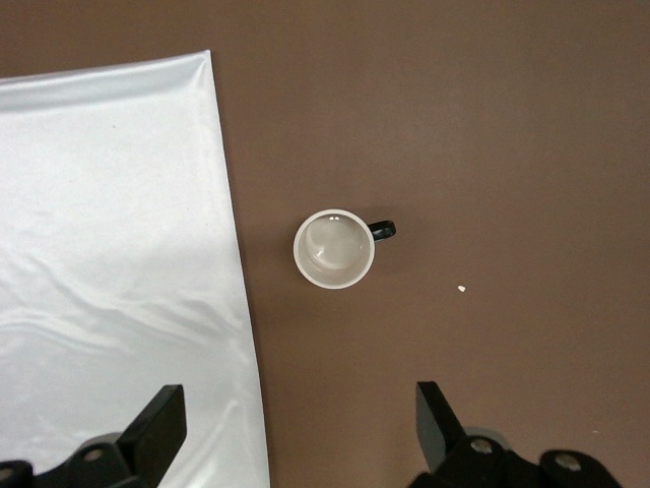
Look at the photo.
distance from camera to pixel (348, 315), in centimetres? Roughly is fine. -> about 56 centimetres
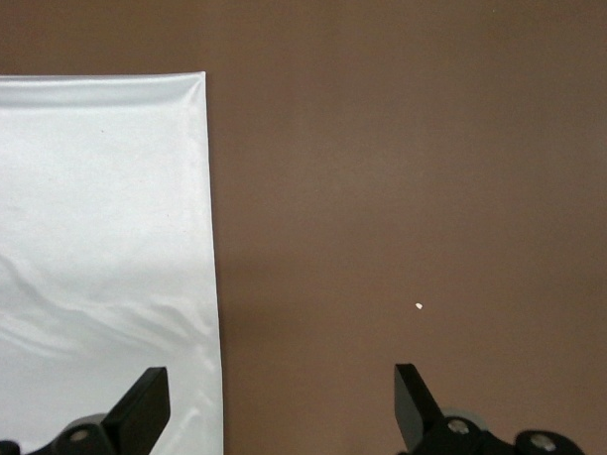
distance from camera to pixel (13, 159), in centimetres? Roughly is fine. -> about 54 centimetres
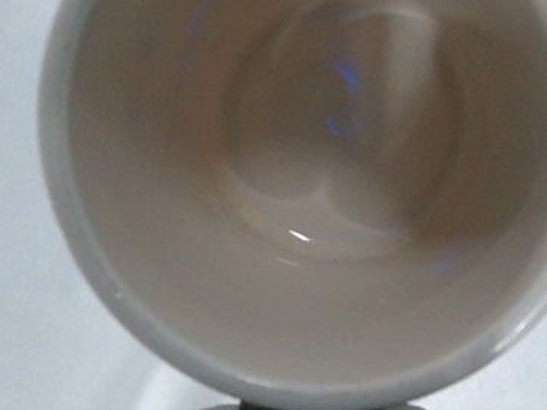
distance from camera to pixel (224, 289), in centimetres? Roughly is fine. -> about 13 centimetres
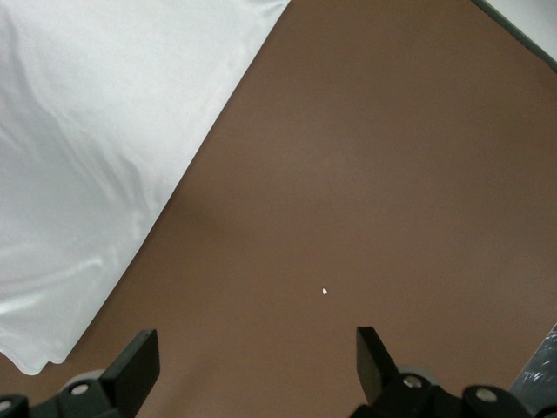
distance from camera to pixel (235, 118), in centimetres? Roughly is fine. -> about 52 centimetres
